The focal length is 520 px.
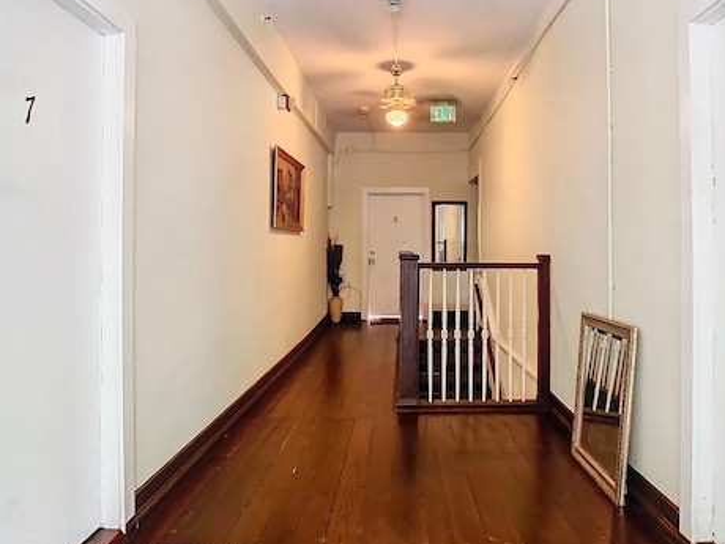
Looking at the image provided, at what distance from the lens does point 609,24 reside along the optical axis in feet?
7.59

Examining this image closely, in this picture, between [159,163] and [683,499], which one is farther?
[159,163]

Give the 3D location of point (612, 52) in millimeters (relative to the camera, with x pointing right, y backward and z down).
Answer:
(1176, -2296, -1031)

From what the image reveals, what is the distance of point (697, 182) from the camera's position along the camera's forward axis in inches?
64.0

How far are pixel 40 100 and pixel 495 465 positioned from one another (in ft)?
7.63

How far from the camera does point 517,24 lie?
3.55 meters

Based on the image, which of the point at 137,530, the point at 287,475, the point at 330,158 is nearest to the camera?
the point at 137,530

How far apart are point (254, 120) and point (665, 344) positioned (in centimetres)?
283

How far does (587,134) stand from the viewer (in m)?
2.64

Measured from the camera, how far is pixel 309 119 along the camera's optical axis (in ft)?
17.7

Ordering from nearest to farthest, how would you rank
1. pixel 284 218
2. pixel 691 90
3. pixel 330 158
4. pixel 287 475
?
pixel 691 90
pixel 287 475
pixel 284 218
pixel 330 158

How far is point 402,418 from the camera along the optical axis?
3.28m

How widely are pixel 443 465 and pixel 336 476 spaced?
1.71 ft

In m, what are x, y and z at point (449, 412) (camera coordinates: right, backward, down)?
(0.58, -3.39, 0.91)

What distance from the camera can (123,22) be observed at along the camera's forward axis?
187cm

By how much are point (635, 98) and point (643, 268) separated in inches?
28.6

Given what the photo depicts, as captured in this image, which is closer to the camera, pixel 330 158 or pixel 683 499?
pixel 683 499

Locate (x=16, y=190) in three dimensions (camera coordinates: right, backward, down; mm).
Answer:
(-936, -1520, -227)

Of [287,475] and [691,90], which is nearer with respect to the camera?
[691,90]

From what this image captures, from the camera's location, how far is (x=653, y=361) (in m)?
1.98

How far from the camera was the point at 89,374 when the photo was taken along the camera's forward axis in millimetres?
1867

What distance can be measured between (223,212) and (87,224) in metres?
1.18

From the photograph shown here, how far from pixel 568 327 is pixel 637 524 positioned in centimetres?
129
